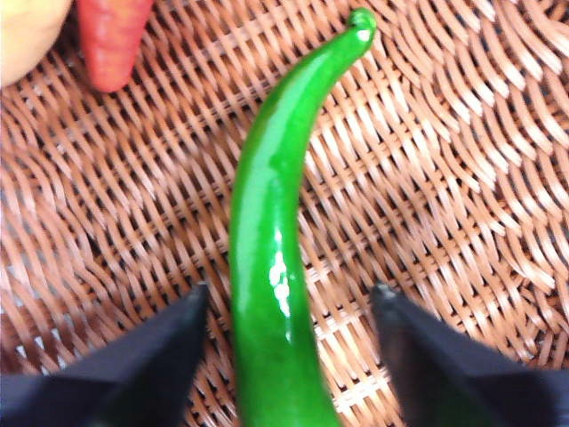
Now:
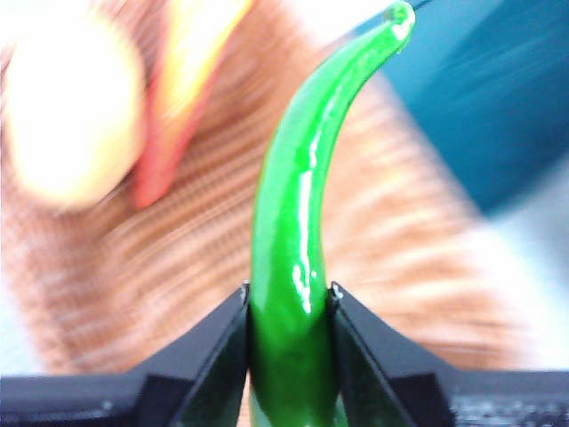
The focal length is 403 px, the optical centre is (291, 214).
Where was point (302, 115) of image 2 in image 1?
moved
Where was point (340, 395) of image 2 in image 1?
moved
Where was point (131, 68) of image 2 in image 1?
out of view
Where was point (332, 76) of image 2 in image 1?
moved
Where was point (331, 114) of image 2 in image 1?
moved
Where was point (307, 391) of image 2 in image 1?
moved
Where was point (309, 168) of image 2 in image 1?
moved
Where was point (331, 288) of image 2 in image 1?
moved
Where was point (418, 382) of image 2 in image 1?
on the gripper
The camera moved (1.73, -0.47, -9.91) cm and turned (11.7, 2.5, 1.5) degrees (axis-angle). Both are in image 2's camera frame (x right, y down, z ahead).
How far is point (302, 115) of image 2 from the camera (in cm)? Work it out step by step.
Same point in image 1: it moved, so can't triangulate
Depth ≈ 11.1 cm
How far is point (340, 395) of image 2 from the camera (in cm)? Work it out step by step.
Same point in image 1: it moved, so can't triangulate
Depth ≈ 10.5 cm
